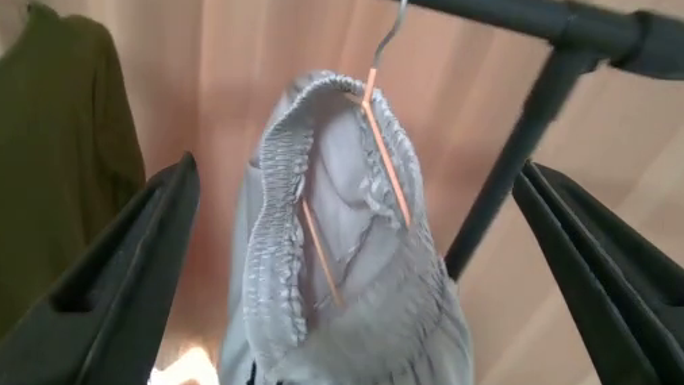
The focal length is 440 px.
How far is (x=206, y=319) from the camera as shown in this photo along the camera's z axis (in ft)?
3.532

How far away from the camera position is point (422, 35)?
2.041 ft

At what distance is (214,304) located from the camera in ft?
3.432

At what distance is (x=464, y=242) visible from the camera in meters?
0.357

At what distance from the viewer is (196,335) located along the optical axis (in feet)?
3.778
